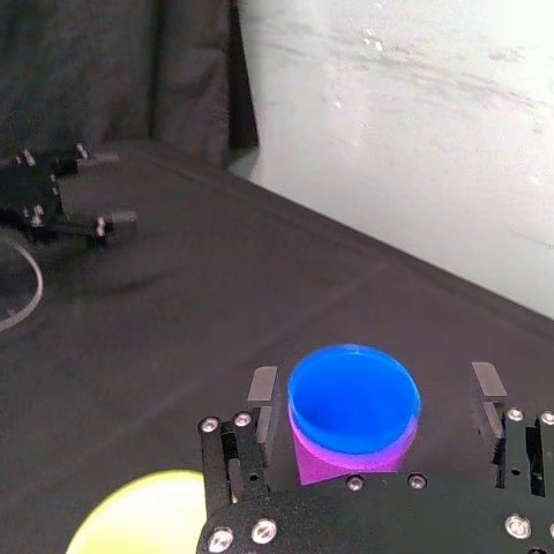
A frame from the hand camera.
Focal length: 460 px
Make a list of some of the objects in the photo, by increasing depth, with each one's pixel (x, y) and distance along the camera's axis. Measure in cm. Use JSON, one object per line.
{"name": "yellow plate", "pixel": [162, 513], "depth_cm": 19.1}
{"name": "pink cup", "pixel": [316, 463], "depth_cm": 20.9}

